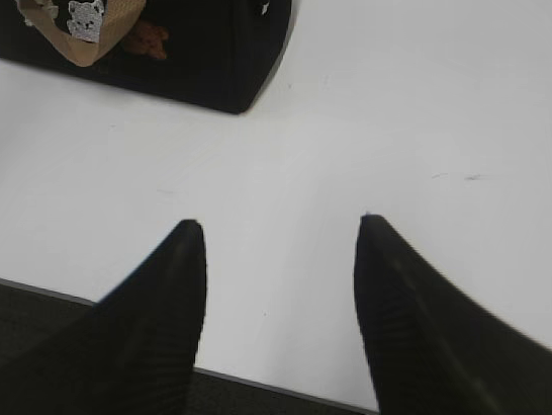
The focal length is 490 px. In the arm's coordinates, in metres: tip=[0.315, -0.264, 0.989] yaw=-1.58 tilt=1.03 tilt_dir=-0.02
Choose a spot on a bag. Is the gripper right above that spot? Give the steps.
Bag: pixel (172, 14)
Spot straight below the gripper: (273, 403)
Offset right in the image ≈ -0.074 m
Offset up in the image ≈ 0.242 m
Image right, in the arm's axes = (cos(yaw), sin(yaw)) = (cos(-1.58), sin(-1.58)) = (-0.009, -1.000)
Image up, in the arm's axes = (-sin(yaw), cos(yaw)) = (1.000, -0.009)
Move = offset right × image right + offset up × image up = -0.074 × (-0.009, -1.000) + 0.242 × (1.000, -0.009) = (0.243, 0.072) m
Goal = tip + move = (0.315, -0.264) + (0.243, 0.072) = (0.558, -0.192) m
Distance to move = √(0.243² + 0.072²) = 0.253 m
Lined up (within 0.02 m)? 0.253 ≥ 0.02, so no
